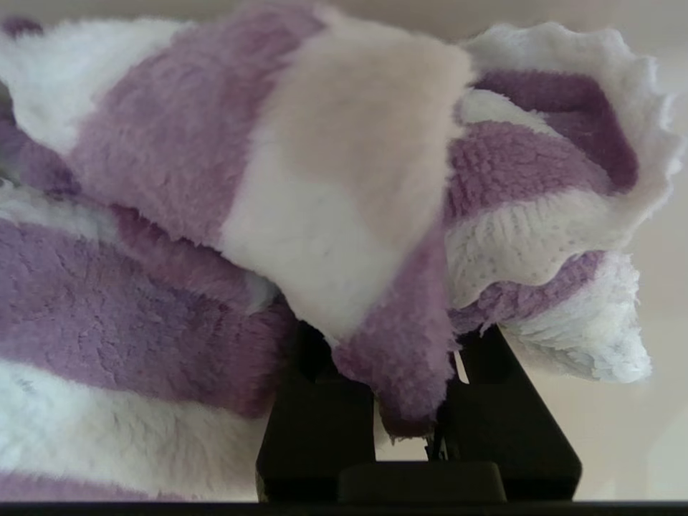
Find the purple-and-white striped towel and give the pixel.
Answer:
(170, 216)

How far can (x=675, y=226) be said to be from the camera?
0.535ft

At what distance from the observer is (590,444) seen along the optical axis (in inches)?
6.77

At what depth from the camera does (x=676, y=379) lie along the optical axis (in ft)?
0.56

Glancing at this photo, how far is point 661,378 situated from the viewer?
171 mm

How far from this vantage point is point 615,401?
172 millimetres

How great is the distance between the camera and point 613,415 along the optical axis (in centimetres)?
17.2

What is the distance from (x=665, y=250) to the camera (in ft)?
0.54
